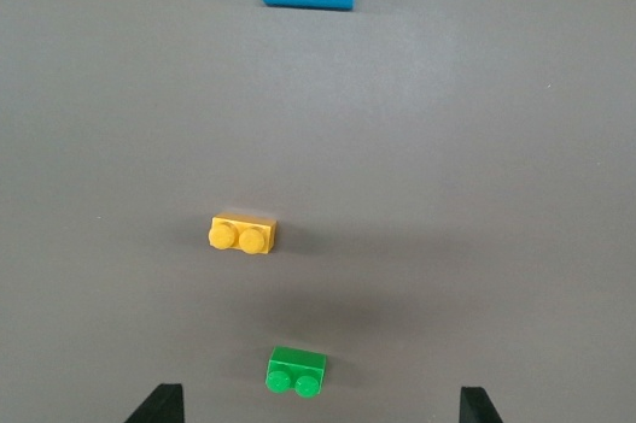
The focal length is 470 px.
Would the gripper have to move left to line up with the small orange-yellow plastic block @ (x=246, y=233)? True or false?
True

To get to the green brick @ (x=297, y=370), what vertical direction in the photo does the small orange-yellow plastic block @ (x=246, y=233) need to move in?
Down

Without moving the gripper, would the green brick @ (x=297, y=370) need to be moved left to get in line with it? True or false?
False

